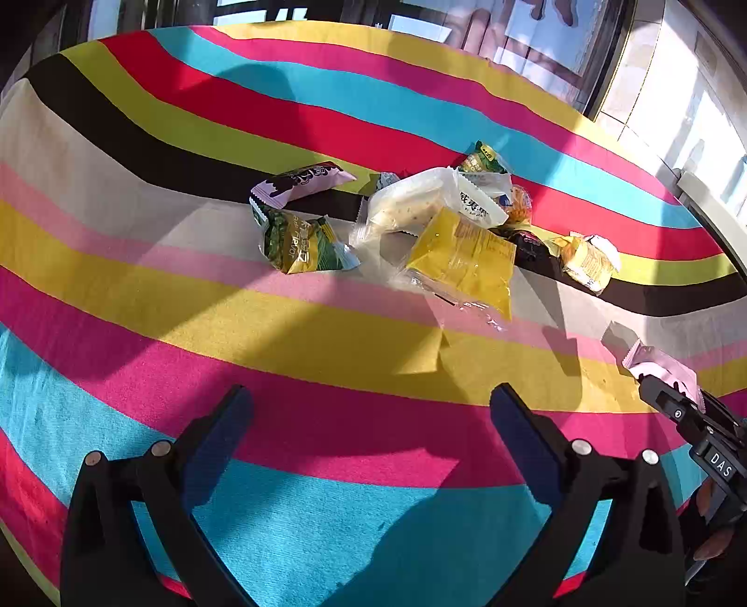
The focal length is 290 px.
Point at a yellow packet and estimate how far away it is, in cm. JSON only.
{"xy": [462, 261], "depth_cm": 15.3}
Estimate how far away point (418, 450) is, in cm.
11.4
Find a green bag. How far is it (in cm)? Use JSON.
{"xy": [298, 245], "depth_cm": 15.4}
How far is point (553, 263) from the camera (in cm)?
24.3
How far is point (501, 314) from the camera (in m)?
0.162
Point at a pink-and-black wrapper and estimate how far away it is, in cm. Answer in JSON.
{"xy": [304, 182], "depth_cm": 20.2}
